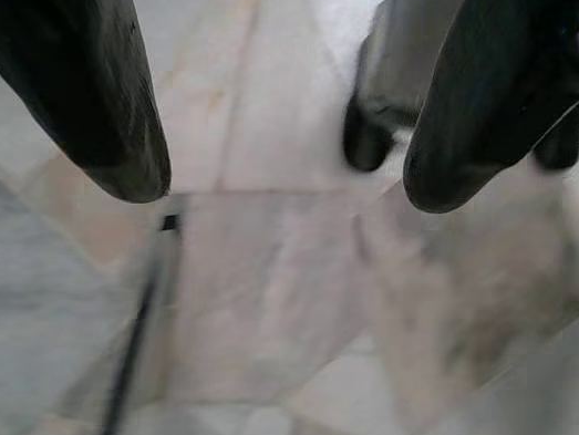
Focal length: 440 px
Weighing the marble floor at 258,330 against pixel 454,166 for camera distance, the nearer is pixel 454,166.
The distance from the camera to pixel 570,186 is 63 cm.
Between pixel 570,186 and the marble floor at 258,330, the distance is 49 cm.
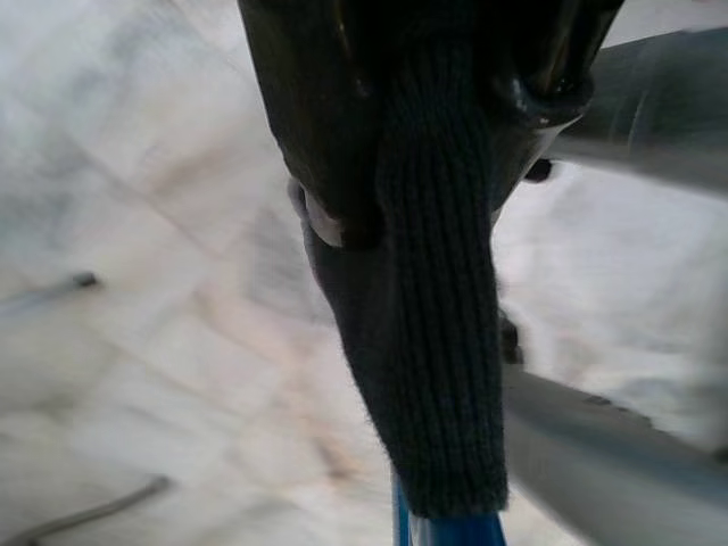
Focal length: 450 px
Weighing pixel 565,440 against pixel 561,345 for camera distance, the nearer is pixel 565,440.
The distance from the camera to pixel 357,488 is 100 cm.
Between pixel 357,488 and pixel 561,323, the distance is 56 cm.
